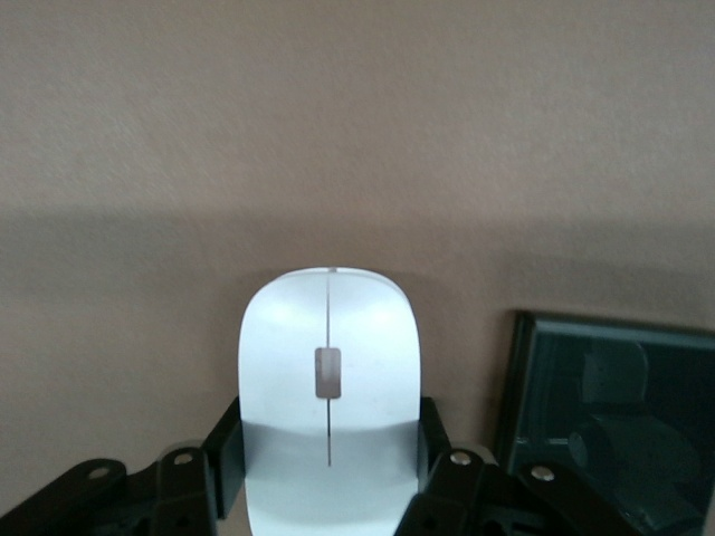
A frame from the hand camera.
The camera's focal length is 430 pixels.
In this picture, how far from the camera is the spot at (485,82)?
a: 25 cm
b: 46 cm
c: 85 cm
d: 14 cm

d

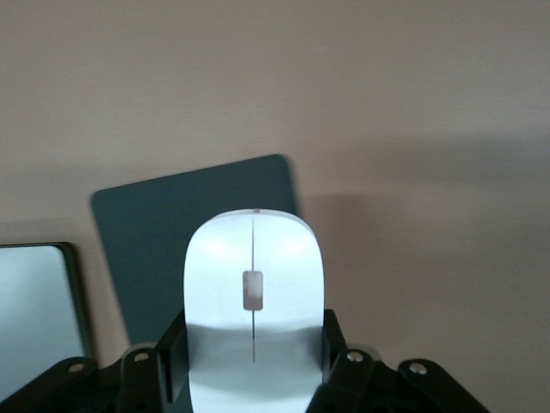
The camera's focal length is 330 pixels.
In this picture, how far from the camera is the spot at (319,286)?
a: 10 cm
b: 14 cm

b

